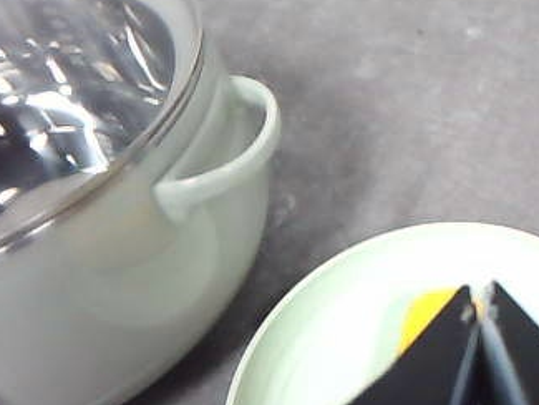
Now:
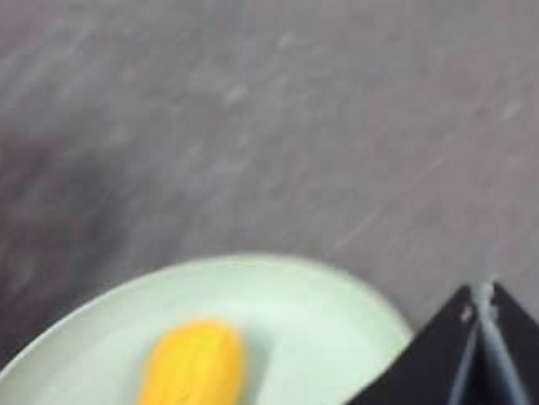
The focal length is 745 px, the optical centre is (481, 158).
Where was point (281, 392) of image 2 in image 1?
hidden
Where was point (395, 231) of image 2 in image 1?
out of view
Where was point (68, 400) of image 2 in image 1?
[328, 342]
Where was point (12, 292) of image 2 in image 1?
[276, 221]
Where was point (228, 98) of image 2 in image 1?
[466, 36]
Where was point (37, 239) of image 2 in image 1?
[296, 170]
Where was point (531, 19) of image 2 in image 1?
out of view
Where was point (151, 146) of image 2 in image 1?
[395, 83]
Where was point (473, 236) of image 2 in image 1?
out of view
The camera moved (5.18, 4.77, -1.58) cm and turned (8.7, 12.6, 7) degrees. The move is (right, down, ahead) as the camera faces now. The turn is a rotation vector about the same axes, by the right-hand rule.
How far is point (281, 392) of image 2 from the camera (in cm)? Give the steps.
In image 1: hidden, so can't triangulate
Depth ≈ 36.3 cm
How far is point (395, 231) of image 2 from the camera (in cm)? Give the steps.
In image 1: out of view, so can't triangulate
Depth ≈ 45.8 cm
